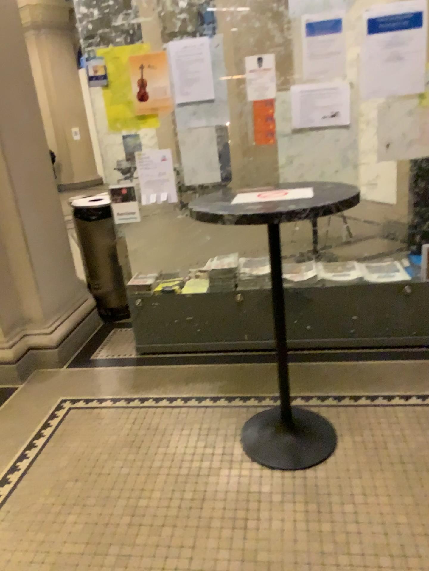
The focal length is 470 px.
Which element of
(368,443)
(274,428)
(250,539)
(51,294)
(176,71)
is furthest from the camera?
(51,294)

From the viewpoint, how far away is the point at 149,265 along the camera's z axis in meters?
2.90

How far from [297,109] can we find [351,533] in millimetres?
1958

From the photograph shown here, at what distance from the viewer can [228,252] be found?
284 cm

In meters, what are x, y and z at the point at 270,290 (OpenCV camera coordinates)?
(0.28, 0.05, 2.29)

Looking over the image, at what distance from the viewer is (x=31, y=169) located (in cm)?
299

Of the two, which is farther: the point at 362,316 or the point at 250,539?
the point at 362,316

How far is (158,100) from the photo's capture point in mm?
2551

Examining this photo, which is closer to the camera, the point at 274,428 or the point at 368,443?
the point at 368,443

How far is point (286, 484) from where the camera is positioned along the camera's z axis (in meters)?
1.88

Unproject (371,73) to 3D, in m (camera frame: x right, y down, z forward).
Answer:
(0.79, -1.03, 2.36)

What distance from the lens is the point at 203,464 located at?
2049 mm

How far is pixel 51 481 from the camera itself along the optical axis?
79.9 inches

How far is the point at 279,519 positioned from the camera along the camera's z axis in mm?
1729

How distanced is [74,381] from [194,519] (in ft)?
4.48

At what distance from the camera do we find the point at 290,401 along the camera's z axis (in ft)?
7.91

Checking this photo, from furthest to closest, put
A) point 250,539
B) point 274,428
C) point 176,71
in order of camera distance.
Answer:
1. point 176,71
2. point 274,428
3. point 250,539

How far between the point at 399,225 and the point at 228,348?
126cm

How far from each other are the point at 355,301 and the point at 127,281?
140 cm

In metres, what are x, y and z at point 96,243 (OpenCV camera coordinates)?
(-0.89, -0.27, 3.55)

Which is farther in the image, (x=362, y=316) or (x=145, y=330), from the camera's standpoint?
(x=145, y=330)

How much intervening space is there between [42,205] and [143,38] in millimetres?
1273

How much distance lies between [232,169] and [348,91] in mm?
721
